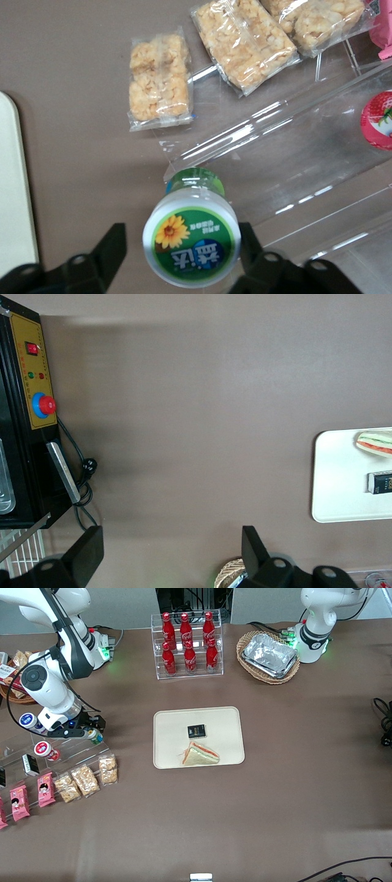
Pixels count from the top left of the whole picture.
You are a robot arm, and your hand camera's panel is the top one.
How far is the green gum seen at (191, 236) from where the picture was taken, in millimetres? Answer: Approximately 132 millimetres
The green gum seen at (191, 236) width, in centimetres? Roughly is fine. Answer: Approximately 5 centimetres
